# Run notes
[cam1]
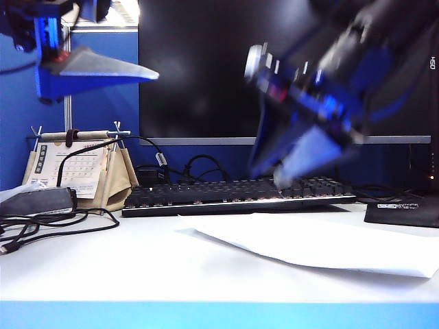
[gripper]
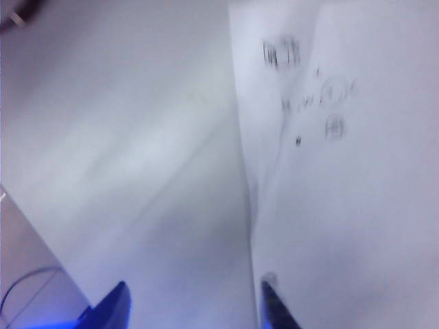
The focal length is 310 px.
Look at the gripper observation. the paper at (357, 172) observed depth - 18.2 centimetres.
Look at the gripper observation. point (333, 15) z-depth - 20.4 centimetres.
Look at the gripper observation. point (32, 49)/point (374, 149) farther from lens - Point (32, 49).
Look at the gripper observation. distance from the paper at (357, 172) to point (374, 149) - 1.7 centimetres.
